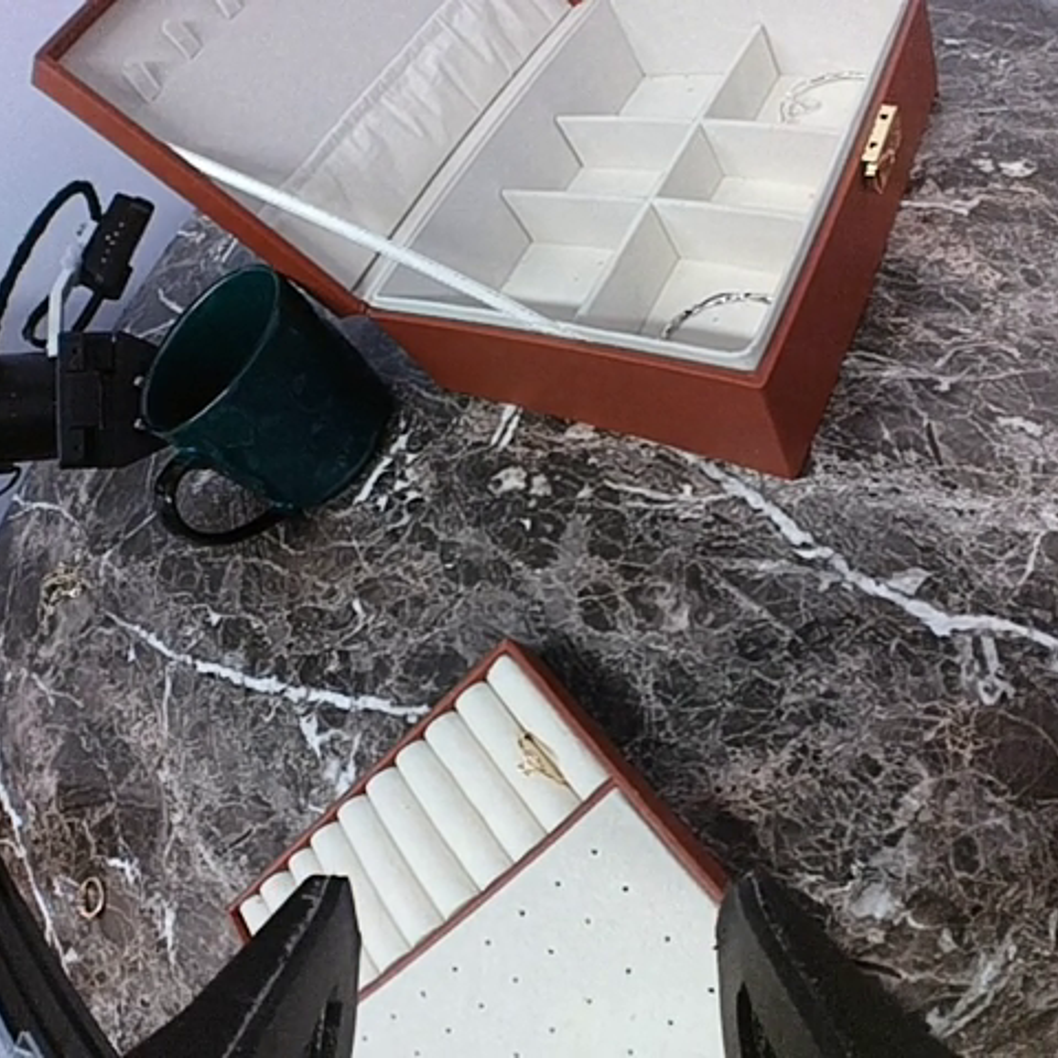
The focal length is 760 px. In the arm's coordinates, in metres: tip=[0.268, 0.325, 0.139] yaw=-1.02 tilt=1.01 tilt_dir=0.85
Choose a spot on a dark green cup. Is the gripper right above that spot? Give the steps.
Dark green cup: at (263, 397)
Spot straight below the gripper: (712, 904)
Gap right in the image ≈ -0.146 m
Gap up in the image ≈ 0.184 m
Image right, in the arm's axes = (cos(yaw), sin(yaw)) = (cos(-1.02), sin(-1.02)) = (0.523, -0.852)
Image up, in the arm's axes = (-sin(yaw), cos(yaw)) = (0.852, 0.523)
Move = gap right × image right + gap up × image up = -0.146 × (0.523, -0.852) + 0.184 × (0.852, 0.523) = (0.080, 0.221) m
Goal = tip + move = (0.268, 0.325) + (0.080, 0.221) = (0.348, 0.546) m
Length of the move = √(0.080² + 0.221²) = 0.235 m
Lined up (within 0.02 m)? 0.235 ≥ 0.02, so no
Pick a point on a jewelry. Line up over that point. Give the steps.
Jewelry: at (719, 298)
Spot straight below the gripper: (712, 904)
Gap right in the image ≈ 0.025 m
Gap up in the image ≈ 0.216 m
Image right, in the arm's axes = (cos(yaw), sin(yaw)) = (cos(-1.02), sin(-1.02)) = (0.523, -0.852)
Image up, in the arm's axes = (-sin(yaw), cos(yaw)) = (0.852, 0.523)
Move = gap right × image right + gap up × image up = 0.025 × (0.523, -0.852) + 0.216 × (0.852, 0.523) = (0.197, 0.092) m
Goal = tip + move = (0.268, 0.325) + (0.197, 0.092) = (0.465, 0.417) m
Length of the move = √(0.197² + 0.092²) = 0.217 m
Lined up already (within 0.02 m)? 0.217 ≥ 0.02, so no
